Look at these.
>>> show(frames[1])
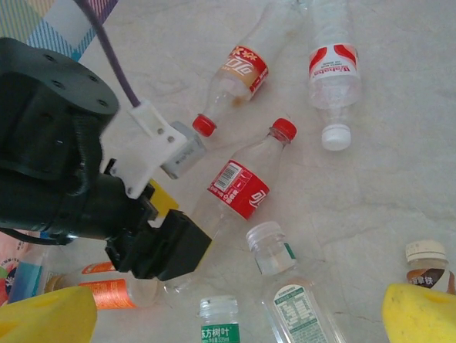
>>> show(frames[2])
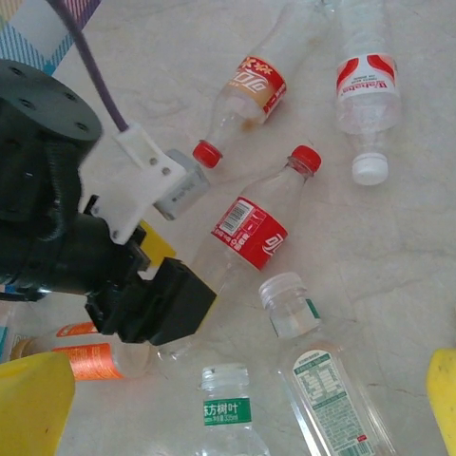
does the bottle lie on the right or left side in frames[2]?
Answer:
Right.
